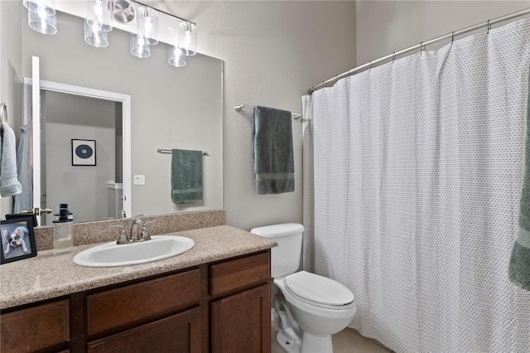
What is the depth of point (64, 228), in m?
1.154
